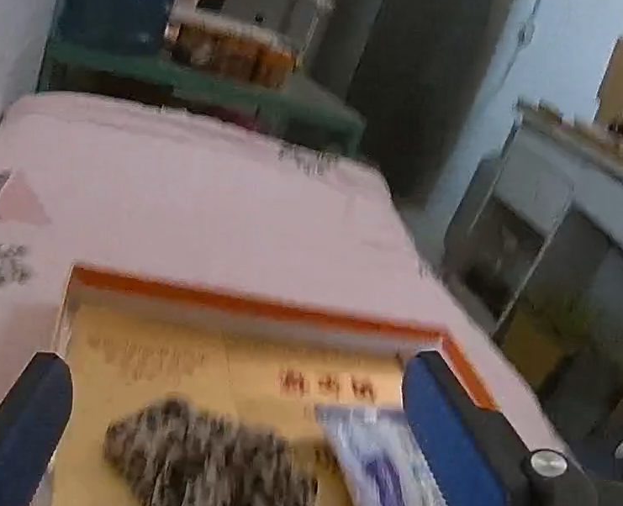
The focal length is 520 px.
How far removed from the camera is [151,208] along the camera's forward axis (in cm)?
47.3

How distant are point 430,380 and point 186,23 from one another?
1.197m

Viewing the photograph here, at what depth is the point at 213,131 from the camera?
68.3 cm

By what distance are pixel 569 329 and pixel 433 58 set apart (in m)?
1.461

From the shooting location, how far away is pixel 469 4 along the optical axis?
2.202m

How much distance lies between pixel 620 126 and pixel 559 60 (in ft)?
1.717

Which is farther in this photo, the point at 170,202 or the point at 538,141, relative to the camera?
the point at 538,141

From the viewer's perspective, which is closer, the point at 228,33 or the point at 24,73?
the point at 24,73

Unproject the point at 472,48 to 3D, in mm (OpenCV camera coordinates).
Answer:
(829, -999, 2356)

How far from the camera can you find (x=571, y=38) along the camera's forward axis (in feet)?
6.529

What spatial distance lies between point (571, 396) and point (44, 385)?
1.512 meters

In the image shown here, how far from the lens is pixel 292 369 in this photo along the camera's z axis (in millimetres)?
347

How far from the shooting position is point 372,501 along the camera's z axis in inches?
9.58

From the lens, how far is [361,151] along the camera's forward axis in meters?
2.427

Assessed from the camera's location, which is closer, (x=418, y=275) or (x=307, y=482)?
(x=307, y=482)

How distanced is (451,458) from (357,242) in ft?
1.662

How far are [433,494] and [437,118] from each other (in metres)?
2.459

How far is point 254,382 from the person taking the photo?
1.055 feet

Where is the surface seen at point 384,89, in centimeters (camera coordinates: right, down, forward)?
(35.2, -74.9, 230.2)

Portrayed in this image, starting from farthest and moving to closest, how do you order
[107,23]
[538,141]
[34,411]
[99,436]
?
[538,141]
[107,23]
[99,436]
[34,411]

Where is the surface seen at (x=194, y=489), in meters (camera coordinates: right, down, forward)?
(-0.046, 0.101, 0.198)

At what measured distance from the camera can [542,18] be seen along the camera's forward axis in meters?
2.137

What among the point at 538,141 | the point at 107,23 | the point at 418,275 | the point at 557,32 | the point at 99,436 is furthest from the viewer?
the point at 557,32
